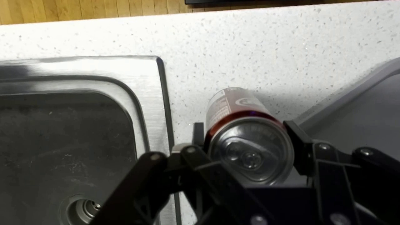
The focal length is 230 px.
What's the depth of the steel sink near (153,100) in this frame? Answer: 0.266 m
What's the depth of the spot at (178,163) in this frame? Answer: 0.120 m
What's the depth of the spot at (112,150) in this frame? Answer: 0.433 m
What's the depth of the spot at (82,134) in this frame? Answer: 0.428 m
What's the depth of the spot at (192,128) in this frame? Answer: 0.276 m
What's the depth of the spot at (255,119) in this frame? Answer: 0.139 m
